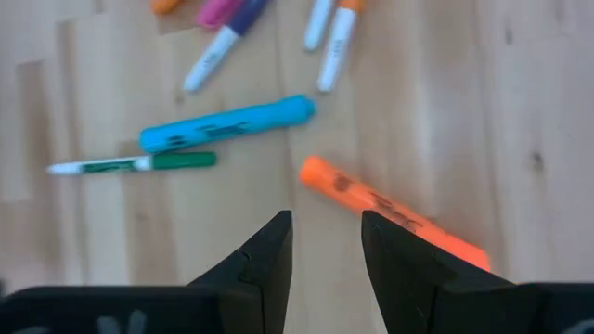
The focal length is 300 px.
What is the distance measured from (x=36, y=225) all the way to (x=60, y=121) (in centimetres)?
8.8

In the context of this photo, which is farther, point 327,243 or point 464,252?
point 327,243

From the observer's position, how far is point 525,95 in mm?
174

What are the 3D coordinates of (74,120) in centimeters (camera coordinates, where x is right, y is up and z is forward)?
(-17.4, 3.8, 23.3)

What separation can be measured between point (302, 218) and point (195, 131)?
0.090 meters

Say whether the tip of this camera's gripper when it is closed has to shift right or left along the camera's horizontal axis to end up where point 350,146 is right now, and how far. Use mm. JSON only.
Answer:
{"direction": "right", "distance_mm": 23}

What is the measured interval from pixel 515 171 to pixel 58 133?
32.4 cm

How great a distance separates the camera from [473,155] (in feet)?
0.589

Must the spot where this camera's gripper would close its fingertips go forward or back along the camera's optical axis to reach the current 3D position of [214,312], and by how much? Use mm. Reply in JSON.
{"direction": "back", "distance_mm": 73}

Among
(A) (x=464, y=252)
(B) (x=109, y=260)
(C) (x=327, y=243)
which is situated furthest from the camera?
(B) (x=109, y=260)

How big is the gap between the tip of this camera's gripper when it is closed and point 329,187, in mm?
73

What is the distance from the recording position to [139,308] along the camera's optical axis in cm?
3.6

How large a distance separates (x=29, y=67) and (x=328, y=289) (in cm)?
29.0

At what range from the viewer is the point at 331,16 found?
193 millimetres

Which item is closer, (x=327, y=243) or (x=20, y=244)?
(x=327, y=243)

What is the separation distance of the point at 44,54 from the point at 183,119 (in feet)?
0.442

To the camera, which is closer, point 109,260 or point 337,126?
point 337,126

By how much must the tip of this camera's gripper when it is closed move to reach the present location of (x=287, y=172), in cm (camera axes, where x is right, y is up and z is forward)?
(-1.7, 1.6, 9.2)

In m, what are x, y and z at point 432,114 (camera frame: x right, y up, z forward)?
(0.082, 0.033, 0.184)

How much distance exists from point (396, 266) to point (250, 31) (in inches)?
7.28

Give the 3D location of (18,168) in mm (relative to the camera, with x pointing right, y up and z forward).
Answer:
(-229, 0, 244)

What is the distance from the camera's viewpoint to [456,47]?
0.593ft

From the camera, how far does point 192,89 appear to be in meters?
0.208

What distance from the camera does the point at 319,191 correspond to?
197 mm

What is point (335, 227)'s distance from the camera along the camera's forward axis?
196 mm

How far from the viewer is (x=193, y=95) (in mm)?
214

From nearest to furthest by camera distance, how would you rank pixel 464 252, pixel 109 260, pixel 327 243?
pixel 464 252 < pixel 327 243 < pixel 109 260
